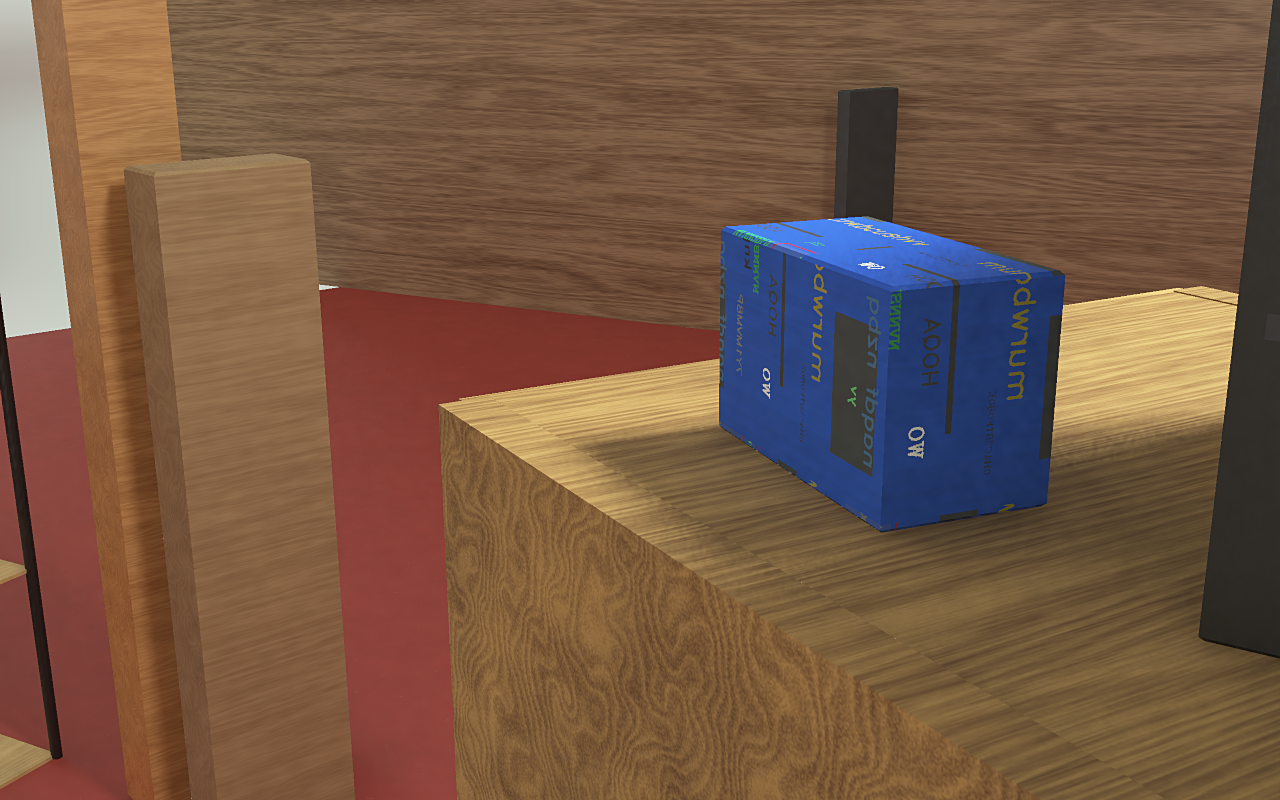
**Question:** Quick one: depth of the box @ column 891, row 366? (in inches) Just the number.
**Answer:** 9.8

**Question:** What's the depth to the spot at column 670, row 585? (in inches) Just the number.
**Answer:** 9.8

**Question:** Which is nearer to us in this shot, the spot at column 422, row 305 or the spot at column 795, row 41?
**Answer:** spot at column 795, row 41

**Question:** what is distance between the spot at column 670, row 585 and the box @ column 891, row 366
(in inches) Just the number.
**Answer:** 2.2

**Question:** Find the depth of the spot at column 880, row 330. (in inches) Just the number.
**Answer:** 9.8

